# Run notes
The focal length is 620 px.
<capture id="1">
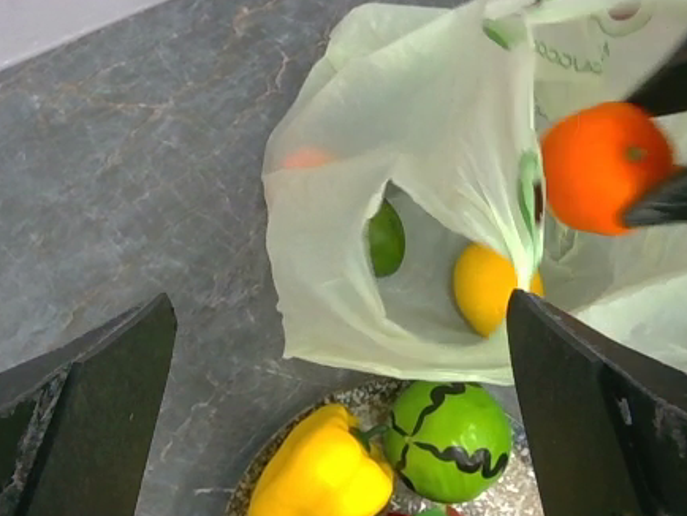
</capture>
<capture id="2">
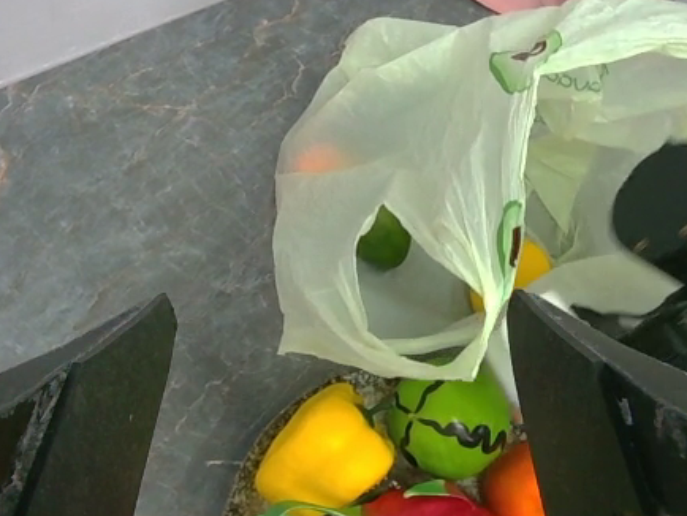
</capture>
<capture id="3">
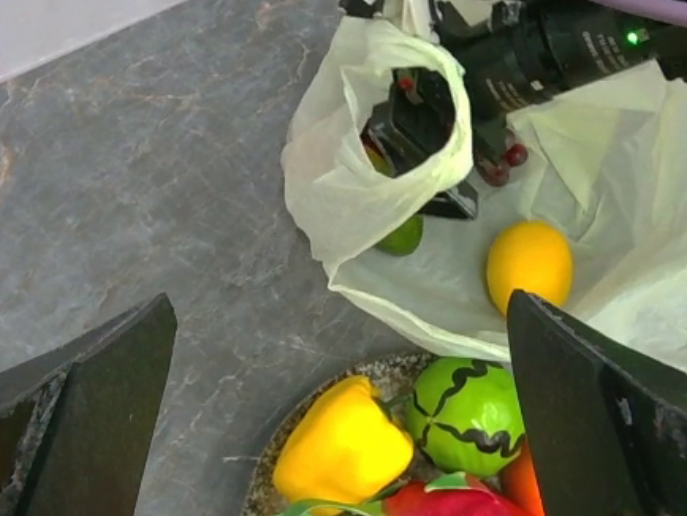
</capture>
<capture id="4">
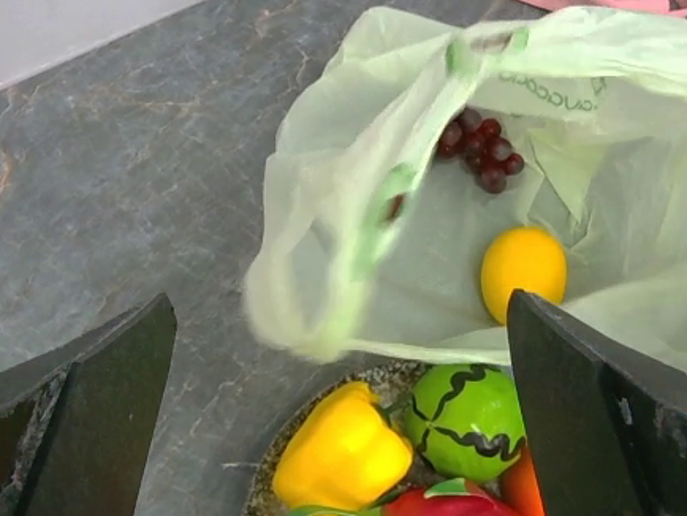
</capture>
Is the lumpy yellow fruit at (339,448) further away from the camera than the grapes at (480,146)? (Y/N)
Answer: N.
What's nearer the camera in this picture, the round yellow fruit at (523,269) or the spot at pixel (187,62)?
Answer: The round yellow fruit at (523,269).
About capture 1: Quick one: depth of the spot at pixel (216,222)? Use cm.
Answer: 49.7 cm.
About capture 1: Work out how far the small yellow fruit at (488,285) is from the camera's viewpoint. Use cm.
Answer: 47.6 cm.
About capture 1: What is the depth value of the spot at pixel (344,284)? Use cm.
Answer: 35.6 cm.
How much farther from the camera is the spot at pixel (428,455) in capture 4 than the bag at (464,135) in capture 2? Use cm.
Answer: 9.1 cm.
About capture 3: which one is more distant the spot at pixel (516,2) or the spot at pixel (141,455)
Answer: The spot at pixel (516,2).
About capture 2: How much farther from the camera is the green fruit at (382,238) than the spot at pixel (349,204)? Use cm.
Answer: 14.0 cm.
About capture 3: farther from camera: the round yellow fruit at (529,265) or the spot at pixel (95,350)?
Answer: The round yellow fruit at (529,265).
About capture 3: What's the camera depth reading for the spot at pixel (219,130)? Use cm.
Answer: 54.1 cm.
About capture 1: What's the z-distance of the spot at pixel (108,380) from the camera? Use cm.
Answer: 10.9 cm.
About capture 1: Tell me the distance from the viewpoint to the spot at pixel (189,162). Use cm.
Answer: 51.1 cm.
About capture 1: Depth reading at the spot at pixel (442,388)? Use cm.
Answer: 40.4 cm.
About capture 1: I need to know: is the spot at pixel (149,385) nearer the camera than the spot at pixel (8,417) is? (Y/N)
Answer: N.
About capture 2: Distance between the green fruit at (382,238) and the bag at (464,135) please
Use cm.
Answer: 19.5 cm.
